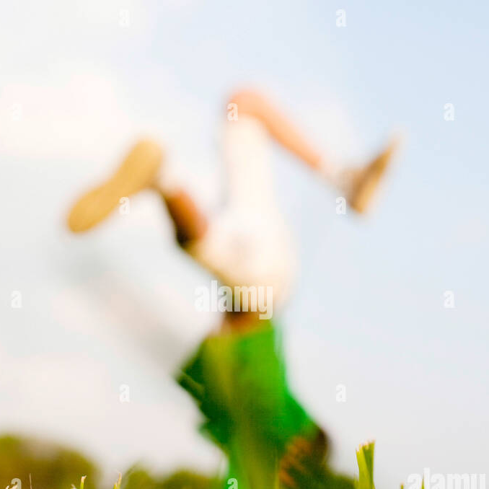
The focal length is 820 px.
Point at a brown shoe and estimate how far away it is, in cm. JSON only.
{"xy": [117, 187], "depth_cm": 164.4}
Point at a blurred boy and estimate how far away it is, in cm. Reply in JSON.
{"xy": [255, 286], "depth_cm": 167.5}
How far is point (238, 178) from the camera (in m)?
1.756
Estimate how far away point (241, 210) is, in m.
1.726
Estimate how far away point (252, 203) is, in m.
1.737
